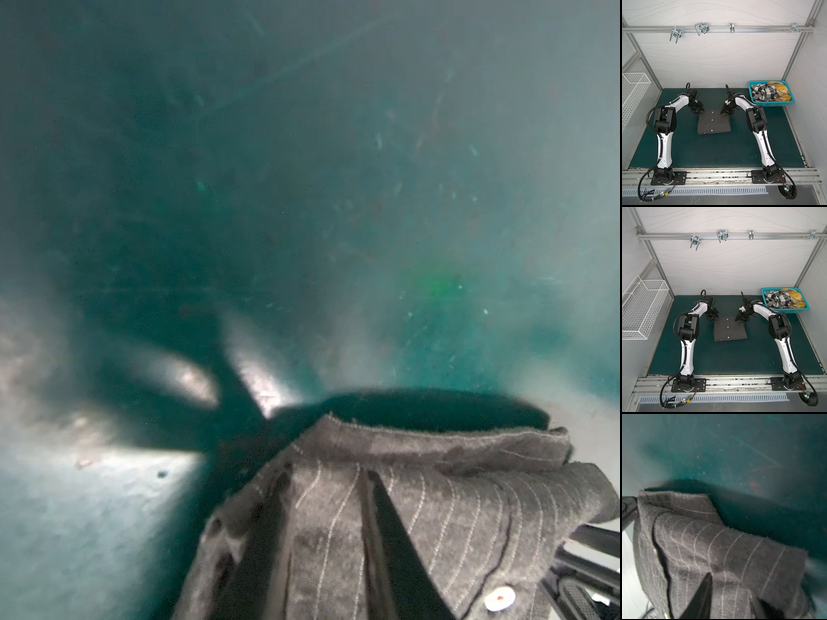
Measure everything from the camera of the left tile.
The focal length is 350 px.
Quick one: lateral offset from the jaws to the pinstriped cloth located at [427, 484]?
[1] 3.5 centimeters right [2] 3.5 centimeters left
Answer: [1]
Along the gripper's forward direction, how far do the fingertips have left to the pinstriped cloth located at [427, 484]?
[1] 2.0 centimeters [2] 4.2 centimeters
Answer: [1]
